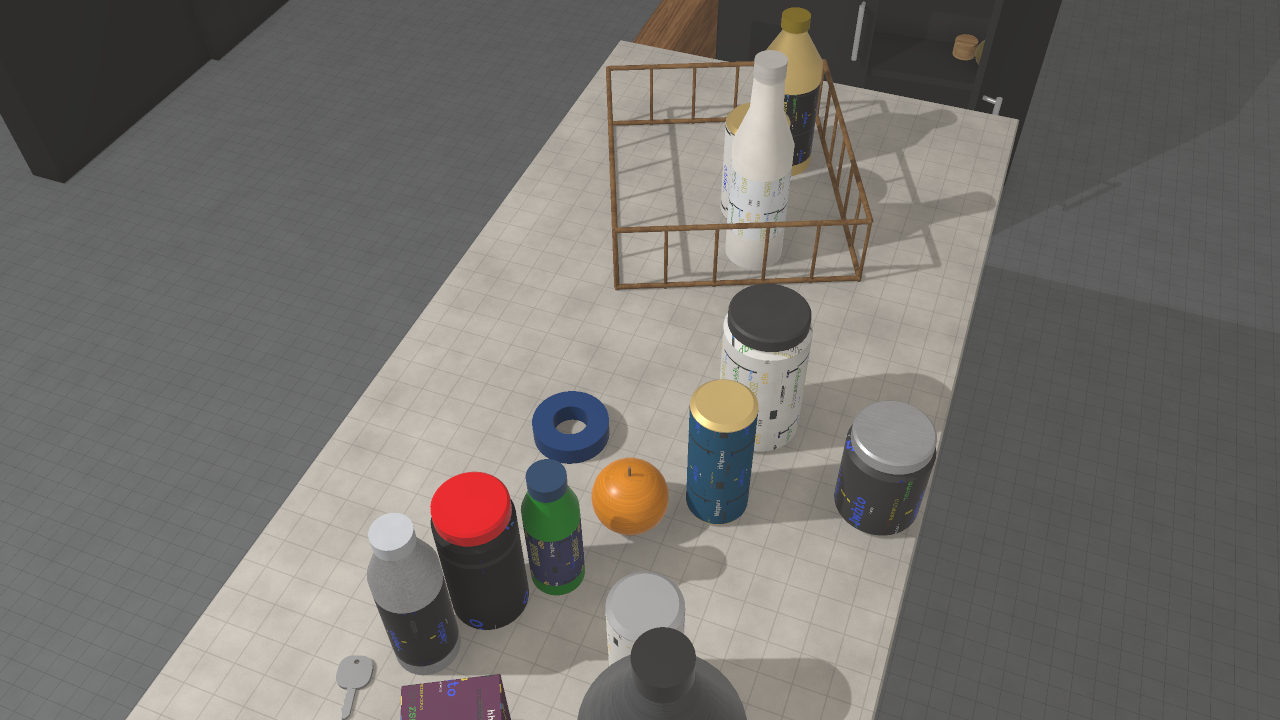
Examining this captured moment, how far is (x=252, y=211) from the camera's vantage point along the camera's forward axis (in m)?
2.384

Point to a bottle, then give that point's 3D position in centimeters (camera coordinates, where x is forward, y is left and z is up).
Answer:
(552, 529), at (78.8, 6.5, -12.6)

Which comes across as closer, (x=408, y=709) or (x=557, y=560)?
(x=408, y=709)

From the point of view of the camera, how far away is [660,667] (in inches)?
19.00

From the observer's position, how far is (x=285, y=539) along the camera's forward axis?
89.6 centimetres

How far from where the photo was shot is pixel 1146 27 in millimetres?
2870

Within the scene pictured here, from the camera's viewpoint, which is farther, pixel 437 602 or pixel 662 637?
pixel 437 602

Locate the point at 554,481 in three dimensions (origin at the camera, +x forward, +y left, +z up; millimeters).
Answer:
(770, 62, -88)

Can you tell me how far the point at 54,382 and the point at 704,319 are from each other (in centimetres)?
154.5

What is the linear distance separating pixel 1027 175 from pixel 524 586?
1986 mm

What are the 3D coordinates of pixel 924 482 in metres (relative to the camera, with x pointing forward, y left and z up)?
(0.848, -0.227, -0.098)

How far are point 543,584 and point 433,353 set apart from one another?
0.292m

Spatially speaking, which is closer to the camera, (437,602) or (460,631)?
(437,602)

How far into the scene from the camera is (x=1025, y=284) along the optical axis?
220.5cm

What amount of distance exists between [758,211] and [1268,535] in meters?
1.274

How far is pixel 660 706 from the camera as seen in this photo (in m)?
0.490

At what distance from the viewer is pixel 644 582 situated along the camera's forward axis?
0.713 meters

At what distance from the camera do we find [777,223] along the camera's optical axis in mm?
1037
